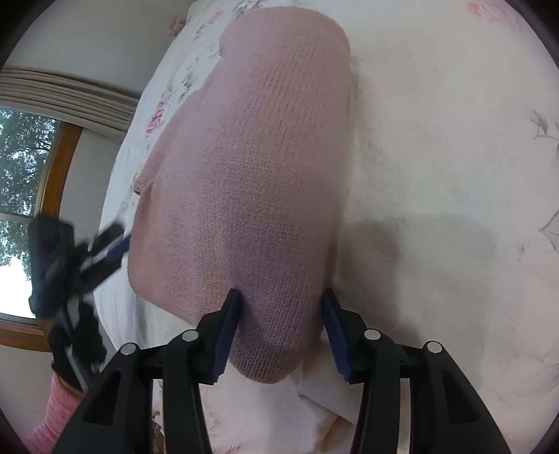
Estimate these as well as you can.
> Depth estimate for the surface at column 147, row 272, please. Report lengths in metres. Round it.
0.15 m
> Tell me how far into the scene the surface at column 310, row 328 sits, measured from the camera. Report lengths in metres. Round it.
0.10 m
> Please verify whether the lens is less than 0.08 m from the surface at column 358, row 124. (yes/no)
No
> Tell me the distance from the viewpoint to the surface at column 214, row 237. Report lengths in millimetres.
108 mm
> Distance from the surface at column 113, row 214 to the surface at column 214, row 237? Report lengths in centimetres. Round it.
57 cm
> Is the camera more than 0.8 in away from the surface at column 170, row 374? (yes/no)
Yes
